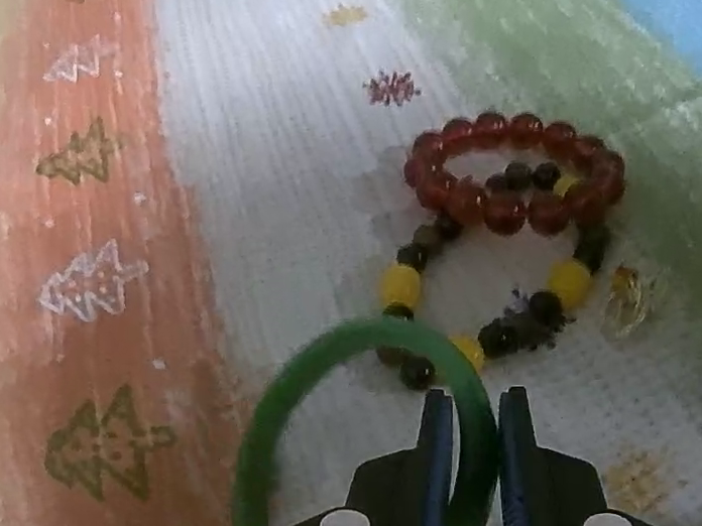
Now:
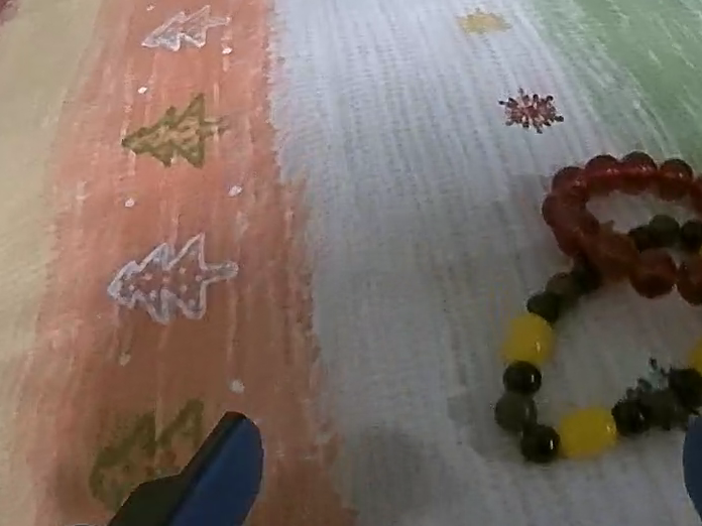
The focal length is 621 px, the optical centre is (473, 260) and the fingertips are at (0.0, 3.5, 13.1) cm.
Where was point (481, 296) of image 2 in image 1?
[358, 256]
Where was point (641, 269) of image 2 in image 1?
[494, 213]
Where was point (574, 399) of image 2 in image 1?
[445, 332]
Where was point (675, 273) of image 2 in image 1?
[524, 212]
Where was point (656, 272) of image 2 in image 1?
[507, 214]
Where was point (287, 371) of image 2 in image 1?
[199, 346]
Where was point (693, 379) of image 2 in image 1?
[550, 301]
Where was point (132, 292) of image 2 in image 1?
[60, 299]
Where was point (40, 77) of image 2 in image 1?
out of view
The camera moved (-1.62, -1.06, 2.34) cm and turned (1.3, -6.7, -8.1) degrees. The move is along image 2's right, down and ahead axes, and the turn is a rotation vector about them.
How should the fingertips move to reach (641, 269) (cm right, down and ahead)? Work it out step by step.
In image 1: (494, 213)
Lens distortion: too large to triangulate
Depth by eye ~ 17.4 cm
Right of the camera ~ 4.9 cm
Down from the camera ~ 0.3 cm
From the fingertips = (right, down, depth) - fingertips = (4.9, 0.3, 17.4) - (0.0, 3.5, 13.1) = (4.9, -3.2, 4.3) cm
Between the fingers? no
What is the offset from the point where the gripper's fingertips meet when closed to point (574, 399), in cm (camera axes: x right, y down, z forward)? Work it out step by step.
In image 1: (445, 332)
Lens distortion: small
With the camera's turn undone = (445, 332) rotated by (-1.3, 6.7, 8.1) degrees = (507, 347)
Shift in x = 507 - 574 = -67 px
Pixels from centre = 507 - 473 = 34 px
Depth = (focal length * move right - pixels from centre * move ahead) / shift = (621 * (-1.62) - 34 * 2.34) / (-67) = (-1006.02 - 79.56) / (-67) = -1085.58 / (-67) = 16.2 cm
Right of the camera ~ 2.7 cm
Down from the camera ~ 3.8 cm
From the fingertips = (right, down, depth) - fingertips = (2.7, 3.8, 16.2) - (0.0, 3.5, 13.1) = (2.7, 0.3, 3.1) cm
Between the fingers? no
